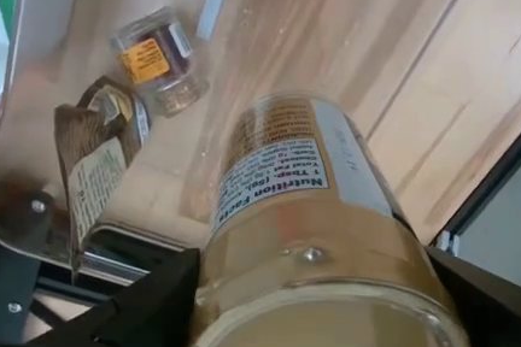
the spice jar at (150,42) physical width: 3.7 cm.
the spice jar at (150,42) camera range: 20.7 cm.
